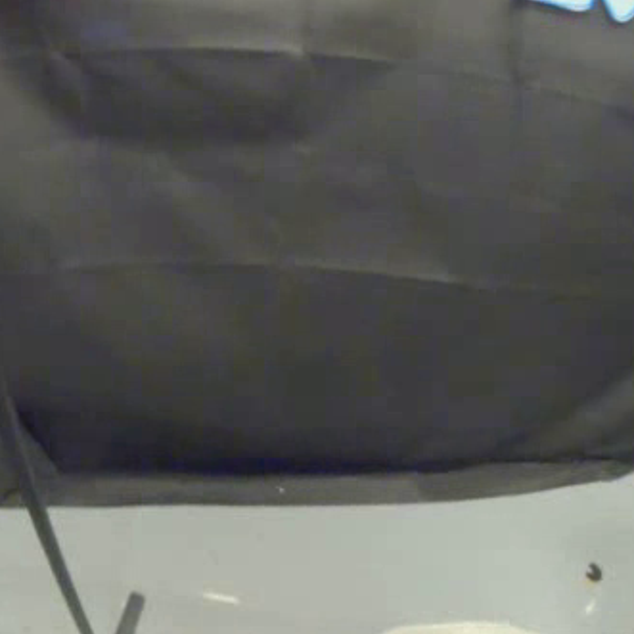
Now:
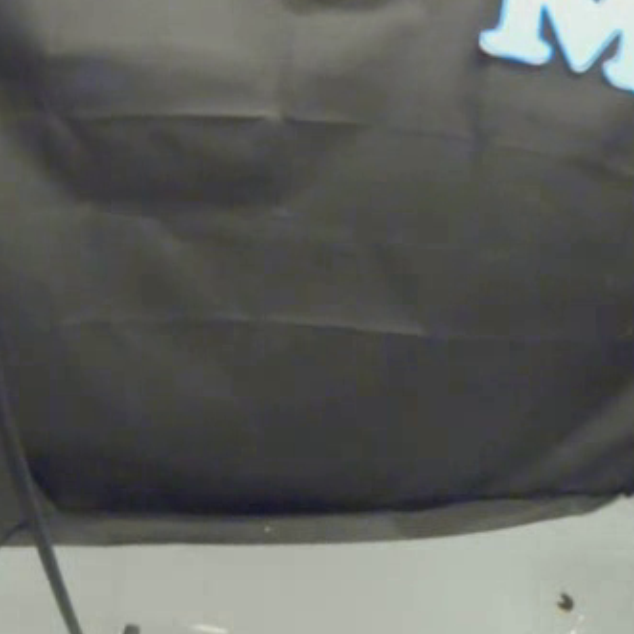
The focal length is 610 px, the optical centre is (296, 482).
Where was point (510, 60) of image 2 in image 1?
[549, 5]
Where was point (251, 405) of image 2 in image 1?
[267, 357]
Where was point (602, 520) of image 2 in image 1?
[629, 487]
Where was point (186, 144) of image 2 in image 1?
[201, 76]
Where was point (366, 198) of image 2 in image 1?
[396, 136]
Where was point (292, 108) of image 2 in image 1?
[316, 40]
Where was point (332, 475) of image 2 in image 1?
[351, 435]
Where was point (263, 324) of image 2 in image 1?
[281, 269]
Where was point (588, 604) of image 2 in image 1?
[616, 575]
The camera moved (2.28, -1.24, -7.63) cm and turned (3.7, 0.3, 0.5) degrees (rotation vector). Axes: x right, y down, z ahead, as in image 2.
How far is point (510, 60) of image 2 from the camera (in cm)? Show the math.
Same point in image 1: (549, 5)
Lens distortion: too large to triangulate
Depth by eye: about 65.2 cm
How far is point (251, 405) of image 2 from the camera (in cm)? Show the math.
Same point in image 1: (267, 357)
Lens distortion: too large to triangulate
Depth by eye: about 104.0 cm
